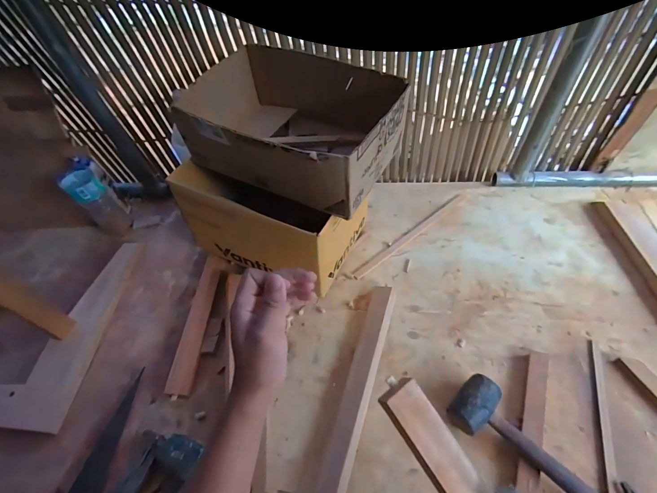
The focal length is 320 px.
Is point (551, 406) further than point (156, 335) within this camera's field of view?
No

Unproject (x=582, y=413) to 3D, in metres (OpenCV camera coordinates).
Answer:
(0.456, 0.300, 0.585)

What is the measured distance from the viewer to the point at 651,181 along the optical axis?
845 mm

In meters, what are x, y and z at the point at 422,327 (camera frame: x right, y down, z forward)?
(0.205, 0.177, 0.710)

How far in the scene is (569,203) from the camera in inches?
33.95

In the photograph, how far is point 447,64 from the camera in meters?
0.763

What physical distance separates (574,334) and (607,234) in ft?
0.980

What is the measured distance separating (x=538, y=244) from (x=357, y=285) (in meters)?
0.458

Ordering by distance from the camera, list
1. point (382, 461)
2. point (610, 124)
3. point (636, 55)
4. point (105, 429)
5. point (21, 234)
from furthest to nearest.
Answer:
point (21, 234) > point (610, 124) > point (636, 55) > point (105, 429) > point (382, 461)

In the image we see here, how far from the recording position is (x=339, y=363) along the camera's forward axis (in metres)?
0.667

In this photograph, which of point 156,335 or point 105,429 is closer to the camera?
point 105,429

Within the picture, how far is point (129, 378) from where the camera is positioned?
2.216 ft

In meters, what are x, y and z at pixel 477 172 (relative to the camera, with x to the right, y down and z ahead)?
(0.463, -0.229, 1.008)

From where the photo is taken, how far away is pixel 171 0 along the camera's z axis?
694 mm

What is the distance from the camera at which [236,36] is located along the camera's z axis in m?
0.754

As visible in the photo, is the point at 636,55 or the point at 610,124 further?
the point at 610,124

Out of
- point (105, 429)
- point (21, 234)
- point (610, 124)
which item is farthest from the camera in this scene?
point (21, 234)

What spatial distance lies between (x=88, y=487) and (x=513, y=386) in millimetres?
783

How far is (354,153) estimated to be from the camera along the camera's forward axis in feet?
1.640

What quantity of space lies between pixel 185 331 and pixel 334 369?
335mm

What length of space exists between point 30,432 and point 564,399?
1004mm

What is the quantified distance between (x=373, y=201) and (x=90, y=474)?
2.800 ft

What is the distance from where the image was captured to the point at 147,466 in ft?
1.840
